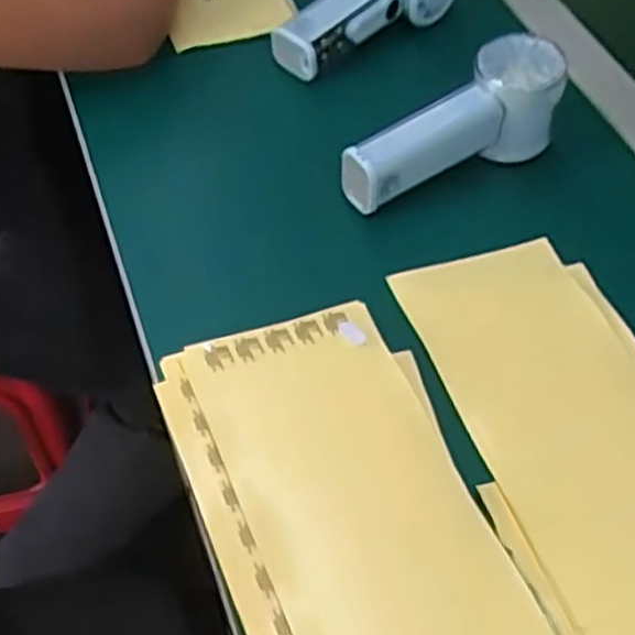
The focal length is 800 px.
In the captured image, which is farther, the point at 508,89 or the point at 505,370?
the point at 508,89

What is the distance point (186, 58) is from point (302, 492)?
1.190ft

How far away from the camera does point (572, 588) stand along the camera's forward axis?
356mm

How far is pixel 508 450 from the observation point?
0.396 m

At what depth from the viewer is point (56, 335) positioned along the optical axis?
0.713 m

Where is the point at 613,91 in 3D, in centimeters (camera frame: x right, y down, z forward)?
(23.7, -17.9, 66.8)

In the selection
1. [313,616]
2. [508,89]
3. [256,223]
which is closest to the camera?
[313,616]

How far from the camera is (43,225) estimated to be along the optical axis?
2.324 feet

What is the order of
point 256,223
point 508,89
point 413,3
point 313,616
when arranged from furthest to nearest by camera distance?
point 256,223
point 413,3
point 508,89
point 313,616

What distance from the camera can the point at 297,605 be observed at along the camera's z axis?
33.6 cm

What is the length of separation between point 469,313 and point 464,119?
0.128 m

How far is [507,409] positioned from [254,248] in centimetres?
34.4

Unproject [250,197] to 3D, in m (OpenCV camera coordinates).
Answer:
(-0.056, -0.098, 0.673)

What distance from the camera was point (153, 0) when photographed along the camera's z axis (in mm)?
574

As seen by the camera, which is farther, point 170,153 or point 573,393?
point 170,153

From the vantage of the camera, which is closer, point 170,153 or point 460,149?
point 460,149

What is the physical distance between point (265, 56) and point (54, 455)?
0.510m

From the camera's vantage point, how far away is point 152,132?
62.0cm

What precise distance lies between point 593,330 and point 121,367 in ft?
1.514

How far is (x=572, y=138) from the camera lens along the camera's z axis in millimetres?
530

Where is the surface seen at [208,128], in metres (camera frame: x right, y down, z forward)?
(-0.085, -0.145, 0.629)

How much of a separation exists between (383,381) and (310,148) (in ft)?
0.993

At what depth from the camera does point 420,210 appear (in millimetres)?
698
